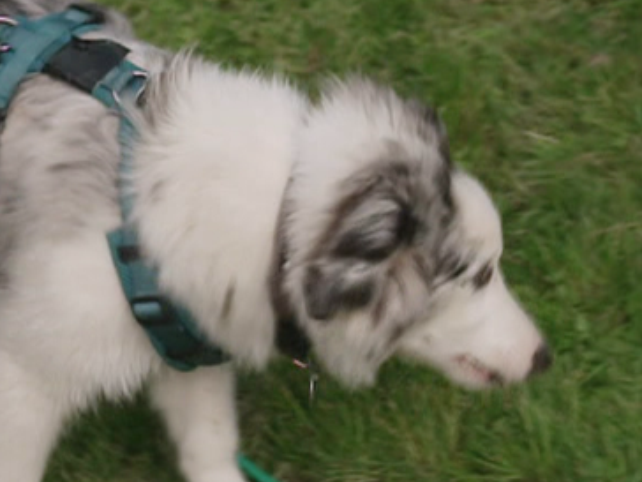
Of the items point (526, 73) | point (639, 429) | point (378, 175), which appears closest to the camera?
point (378, 175)

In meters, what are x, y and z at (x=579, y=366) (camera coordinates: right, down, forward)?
(0.56, 0.27, 3.90)

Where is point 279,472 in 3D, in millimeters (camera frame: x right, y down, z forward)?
(-89, 490, 3766)

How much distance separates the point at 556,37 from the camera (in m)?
4.68

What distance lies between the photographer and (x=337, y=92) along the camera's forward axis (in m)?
3.18

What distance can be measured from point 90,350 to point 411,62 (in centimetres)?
173

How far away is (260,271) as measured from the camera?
9.99ft

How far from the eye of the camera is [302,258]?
2.98 metres

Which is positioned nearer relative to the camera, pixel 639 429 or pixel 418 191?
pixel 418 191

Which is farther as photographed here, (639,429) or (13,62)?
(639,429)

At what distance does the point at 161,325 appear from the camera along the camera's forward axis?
121 inches

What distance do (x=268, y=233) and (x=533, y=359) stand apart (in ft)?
2.25

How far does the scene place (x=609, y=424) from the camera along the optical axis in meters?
3.76

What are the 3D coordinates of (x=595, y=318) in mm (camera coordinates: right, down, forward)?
(607, 173, 4014)

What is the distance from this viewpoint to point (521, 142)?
14.5 ft

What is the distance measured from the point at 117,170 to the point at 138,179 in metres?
0.05

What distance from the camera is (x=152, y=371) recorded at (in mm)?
3286

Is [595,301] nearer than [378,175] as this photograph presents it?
No

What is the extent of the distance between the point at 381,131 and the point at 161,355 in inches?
22.2

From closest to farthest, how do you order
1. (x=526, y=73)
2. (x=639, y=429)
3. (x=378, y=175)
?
(x=378, y=175) → (x=639, y=429) → (x=526, y=73)

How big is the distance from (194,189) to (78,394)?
1.54ft

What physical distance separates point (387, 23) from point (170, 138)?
1744 millimetres

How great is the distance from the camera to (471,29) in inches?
185
